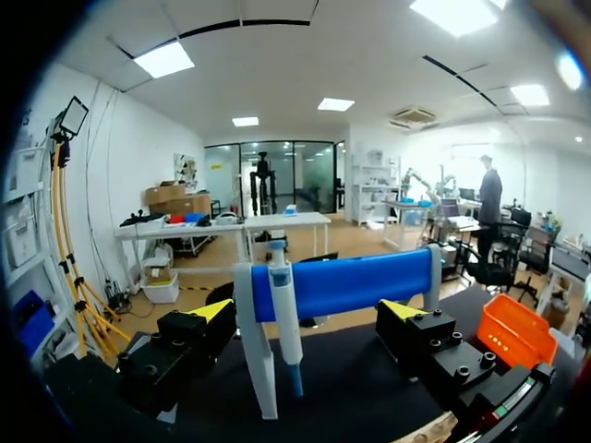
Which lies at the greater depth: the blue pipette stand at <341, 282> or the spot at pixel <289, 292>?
The blue pipette stand at <341, 282>.

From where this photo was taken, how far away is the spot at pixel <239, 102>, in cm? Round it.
Maybe 289 cm.

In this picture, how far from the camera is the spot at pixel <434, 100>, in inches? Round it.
It's about 86 in away.

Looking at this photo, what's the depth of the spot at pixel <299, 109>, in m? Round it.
Its depth is about 3.49 m.

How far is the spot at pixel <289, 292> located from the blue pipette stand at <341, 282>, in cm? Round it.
Best guess: 7 cm.

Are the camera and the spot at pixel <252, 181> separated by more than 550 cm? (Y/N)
N

